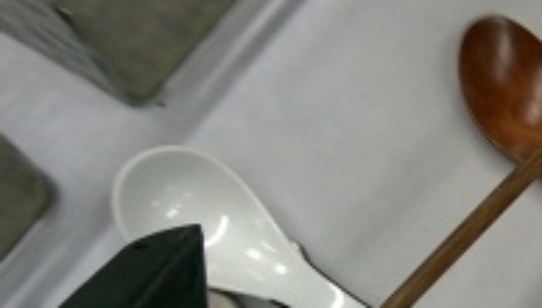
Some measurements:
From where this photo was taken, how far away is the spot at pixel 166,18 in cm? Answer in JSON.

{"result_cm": 24.1}

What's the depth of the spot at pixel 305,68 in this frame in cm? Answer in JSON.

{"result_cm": 25.6}

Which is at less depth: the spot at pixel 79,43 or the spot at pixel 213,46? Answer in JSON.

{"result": "spot at pixel 79,43"}

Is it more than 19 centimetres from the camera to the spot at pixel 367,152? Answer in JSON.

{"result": true}

